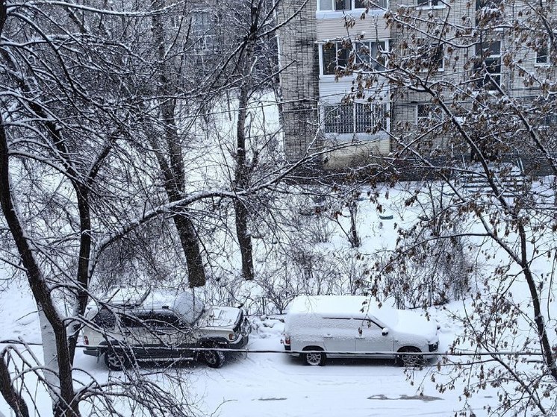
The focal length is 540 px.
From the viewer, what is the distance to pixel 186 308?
1250 centimetres

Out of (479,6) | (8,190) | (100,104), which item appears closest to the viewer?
(8,190)

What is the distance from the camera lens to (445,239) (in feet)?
25.8

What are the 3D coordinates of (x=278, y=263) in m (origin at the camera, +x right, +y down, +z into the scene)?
(0.01, 1.57, 15.49)

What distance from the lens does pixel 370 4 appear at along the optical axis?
6859 millimetres

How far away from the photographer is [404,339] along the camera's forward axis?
1191 centimetres

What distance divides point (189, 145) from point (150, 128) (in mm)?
3199

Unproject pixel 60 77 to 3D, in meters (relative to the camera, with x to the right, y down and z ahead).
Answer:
(-2.46, -1.48, 6.15)

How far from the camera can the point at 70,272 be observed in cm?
797

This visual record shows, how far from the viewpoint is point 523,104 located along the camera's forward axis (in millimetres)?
7020

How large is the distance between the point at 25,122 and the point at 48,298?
179 cm

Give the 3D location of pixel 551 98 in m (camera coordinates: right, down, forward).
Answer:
(3.40, -1.38, 6.80)

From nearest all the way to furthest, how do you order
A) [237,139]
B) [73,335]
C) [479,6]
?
[73,335], [479,6], [237,139]

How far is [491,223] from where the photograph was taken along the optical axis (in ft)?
21.7

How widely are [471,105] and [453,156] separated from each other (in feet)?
4.96

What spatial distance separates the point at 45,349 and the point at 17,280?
923 cm

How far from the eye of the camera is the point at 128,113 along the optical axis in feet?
20.4

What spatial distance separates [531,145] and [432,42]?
1905 millimetres

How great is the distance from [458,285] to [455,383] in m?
3.05

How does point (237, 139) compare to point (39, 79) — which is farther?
point (237, 139)

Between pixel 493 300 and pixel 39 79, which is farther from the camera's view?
pixel 493 300

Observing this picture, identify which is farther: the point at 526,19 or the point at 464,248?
the point at 464,248

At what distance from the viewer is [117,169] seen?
21.7ft
